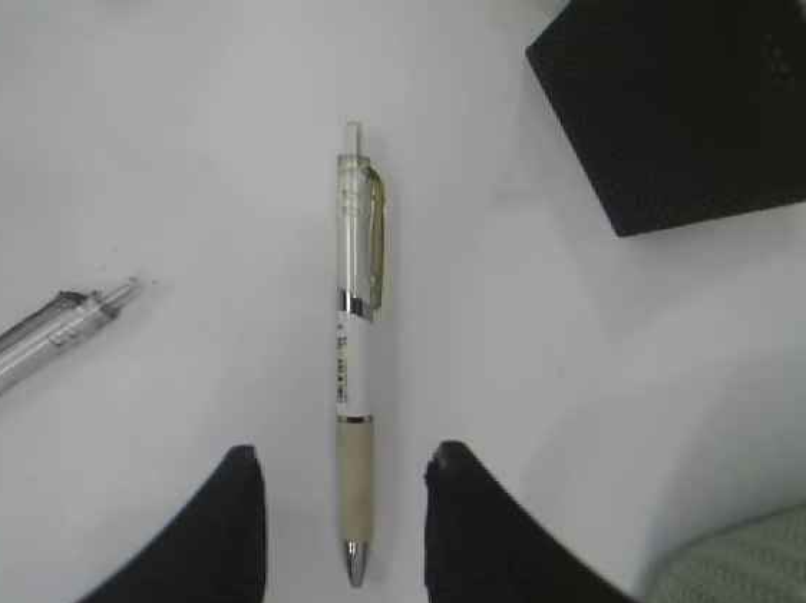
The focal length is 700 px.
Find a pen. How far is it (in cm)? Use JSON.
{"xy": [362, 189], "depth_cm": 22.6}
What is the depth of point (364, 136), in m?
0.23
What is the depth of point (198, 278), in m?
0.23
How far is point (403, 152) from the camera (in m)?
0.23
